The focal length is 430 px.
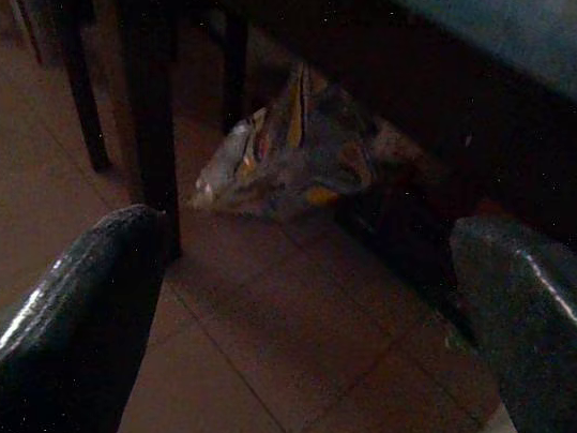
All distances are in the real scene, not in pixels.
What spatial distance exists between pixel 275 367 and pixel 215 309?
161 millimetres

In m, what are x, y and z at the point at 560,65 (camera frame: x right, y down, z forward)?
(0.097, -0.054, 0.154)

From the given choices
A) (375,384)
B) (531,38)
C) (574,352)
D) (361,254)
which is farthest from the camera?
(361,254)

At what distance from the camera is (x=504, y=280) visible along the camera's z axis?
80 mm

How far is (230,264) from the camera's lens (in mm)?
915

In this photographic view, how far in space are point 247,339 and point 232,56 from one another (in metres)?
0.618

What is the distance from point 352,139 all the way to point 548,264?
0.783 metres

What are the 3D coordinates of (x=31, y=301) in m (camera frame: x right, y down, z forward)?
(-0.036, 0.012, 0.061)

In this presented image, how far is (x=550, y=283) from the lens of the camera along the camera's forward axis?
0.226 ft

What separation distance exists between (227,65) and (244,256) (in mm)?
446

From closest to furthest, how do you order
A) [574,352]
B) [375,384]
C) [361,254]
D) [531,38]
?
[574,352] → [531,38] → [375,384] → [361,254]

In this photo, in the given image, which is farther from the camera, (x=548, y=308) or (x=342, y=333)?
(x=342, y=333)

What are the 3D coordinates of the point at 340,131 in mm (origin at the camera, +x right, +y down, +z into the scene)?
(99, -163, 827)

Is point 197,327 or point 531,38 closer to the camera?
point 531,38

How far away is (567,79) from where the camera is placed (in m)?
0.156

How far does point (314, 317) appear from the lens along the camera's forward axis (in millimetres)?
865

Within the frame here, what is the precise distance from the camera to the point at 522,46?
0.528ft

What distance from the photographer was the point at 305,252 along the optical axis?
0.952 m

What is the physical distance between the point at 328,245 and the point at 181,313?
344 mm

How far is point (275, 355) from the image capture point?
814mm

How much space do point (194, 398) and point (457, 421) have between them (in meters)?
0.464

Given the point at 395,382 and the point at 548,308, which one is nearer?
the point at 548,308

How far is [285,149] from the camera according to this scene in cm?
83.4
